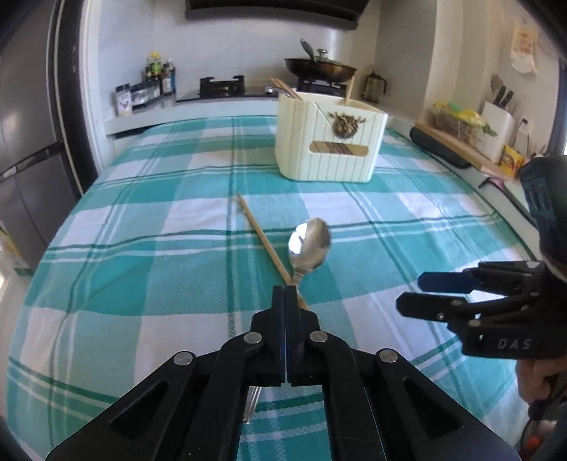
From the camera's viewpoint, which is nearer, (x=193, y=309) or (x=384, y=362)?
(x=384, y=362)

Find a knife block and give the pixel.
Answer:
(497,122)

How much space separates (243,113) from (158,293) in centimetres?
60.1

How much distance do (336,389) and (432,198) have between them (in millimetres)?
415

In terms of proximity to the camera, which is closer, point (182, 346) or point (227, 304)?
point (182, 346)

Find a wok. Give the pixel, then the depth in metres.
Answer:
(319,69), 0.697 metres

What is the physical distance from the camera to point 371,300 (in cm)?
18.7

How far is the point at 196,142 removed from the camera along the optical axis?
45.3cm

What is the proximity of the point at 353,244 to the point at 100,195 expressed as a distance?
1.286 ft

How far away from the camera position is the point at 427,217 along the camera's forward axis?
0.990 feet

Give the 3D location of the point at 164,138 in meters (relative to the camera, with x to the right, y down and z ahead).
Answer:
(-0.302, -0.236, 0.479)

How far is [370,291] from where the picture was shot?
194 mm

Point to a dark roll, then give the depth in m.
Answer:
(440, 151), 0.495 m

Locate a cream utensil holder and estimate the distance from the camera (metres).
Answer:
(330, 151), 0.310 metres

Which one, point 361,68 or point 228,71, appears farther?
point 361,68

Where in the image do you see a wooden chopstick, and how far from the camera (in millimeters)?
[262,237], 234 millimeters

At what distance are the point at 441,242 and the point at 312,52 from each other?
2.293 feet

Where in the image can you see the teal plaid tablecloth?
[139, 270]

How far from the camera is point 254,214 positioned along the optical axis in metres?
0.265

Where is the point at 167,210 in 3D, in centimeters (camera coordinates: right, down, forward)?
(-14.8, -2.6, 25.9)

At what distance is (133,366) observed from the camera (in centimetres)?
11.8

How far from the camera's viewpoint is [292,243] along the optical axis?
0.694ft

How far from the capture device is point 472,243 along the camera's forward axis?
263 mm
